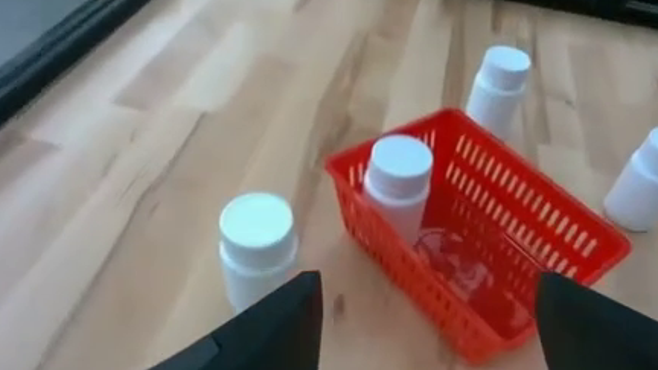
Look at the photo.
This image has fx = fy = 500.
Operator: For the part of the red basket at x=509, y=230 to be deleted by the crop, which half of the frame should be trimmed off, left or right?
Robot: right
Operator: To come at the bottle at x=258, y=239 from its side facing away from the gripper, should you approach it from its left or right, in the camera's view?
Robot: left
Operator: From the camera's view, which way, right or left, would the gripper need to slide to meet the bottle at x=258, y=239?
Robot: left
